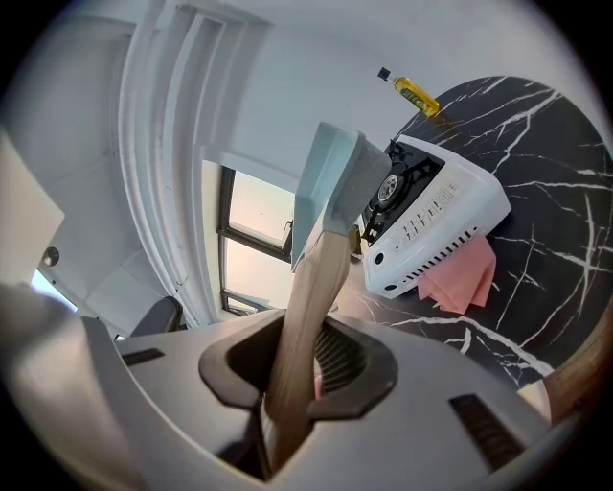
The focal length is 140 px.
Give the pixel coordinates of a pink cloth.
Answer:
(462, 273)

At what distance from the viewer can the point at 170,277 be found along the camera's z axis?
136.9 cm

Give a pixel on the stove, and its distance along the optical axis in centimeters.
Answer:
(436,225), 15.7 centimeters

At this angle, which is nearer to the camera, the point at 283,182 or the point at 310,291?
the point at 310,291

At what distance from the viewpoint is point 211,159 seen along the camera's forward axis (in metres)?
0.926

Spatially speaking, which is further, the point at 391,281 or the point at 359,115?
the point at 359,115

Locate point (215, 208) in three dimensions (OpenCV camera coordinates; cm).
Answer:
(-101.1, -39.1, 148.8)

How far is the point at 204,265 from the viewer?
6.014 ft

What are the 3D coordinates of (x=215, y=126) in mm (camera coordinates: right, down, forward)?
(-656, -857, 792)

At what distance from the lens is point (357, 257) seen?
501 millimetres

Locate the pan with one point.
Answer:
[330,187]

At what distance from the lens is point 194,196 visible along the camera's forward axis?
1152 millimetres

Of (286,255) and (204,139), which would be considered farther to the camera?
(286,255)

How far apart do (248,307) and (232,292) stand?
0.620 meters

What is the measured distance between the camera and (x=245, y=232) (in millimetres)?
1773

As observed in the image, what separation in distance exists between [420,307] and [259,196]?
1.525m

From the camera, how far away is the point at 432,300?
0.190m

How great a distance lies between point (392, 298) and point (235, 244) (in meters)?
2.038

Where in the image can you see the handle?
(306, 317)

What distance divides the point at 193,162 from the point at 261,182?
25.06 inches

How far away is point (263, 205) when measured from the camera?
1.500 m
